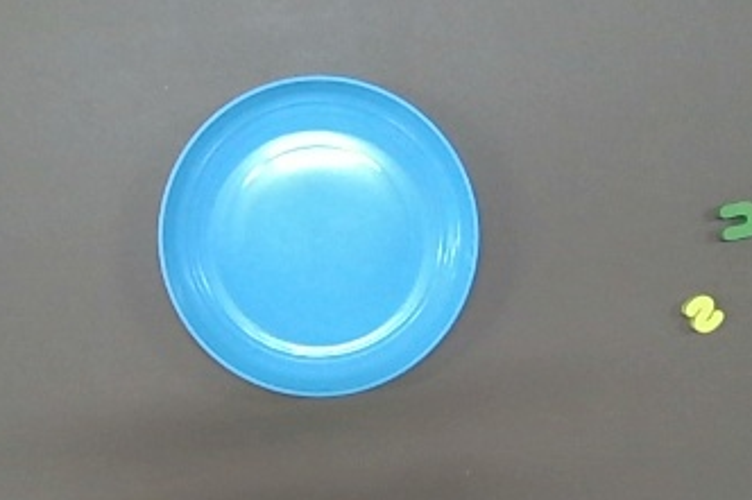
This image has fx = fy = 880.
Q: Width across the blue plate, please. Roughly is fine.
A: 0.20 m
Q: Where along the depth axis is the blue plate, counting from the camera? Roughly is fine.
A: 0.56 m
